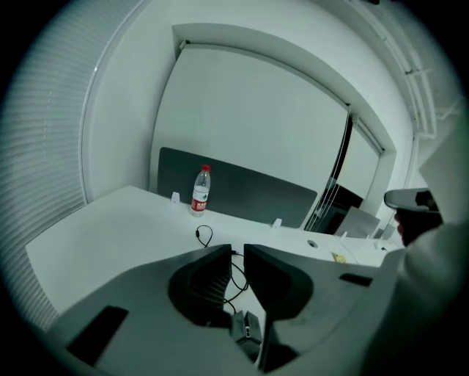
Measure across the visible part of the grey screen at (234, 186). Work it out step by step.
Real span: about 23.8 cm
Edges: (227, 214), (240, 166)
Span in the image = sqrt((240 - 227)^2 + (214 - 166)^2) = 50 px
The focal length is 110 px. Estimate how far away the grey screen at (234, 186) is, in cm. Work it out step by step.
Depth = focal length * real span / span in the image = 110 * 23.8 / 50 = 52.4 cm
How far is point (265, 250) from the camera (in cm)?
8.3
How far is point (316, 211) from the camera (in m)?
0.857
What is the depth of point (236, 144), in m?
0.597
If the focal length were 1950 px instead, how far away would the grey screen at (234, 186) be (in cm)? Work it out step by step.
Depth = focal length * real span / span in the image = 1950 * 23.8 / 50 = 928.2 cm
